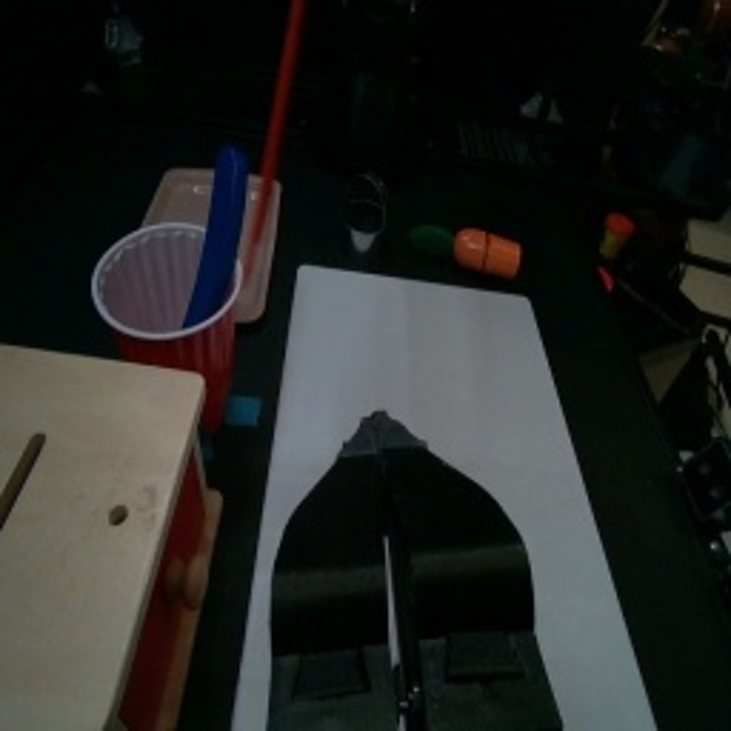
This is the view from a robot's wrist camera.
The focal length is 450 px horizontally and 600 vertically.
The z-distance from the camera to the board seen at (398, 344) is 438 millimetres.
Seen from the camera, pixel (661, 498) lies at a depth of 382 millimetres.
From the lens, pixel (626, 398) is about 441 millimetres away.
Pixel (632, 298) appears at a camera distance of 812 millimetres.
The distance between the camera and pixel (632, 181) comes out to 701 millimetres.
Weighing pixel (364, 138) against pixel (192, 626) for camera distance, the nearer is pixel (192, 626).
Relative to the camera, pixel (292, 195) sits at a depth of 550 millimetres.
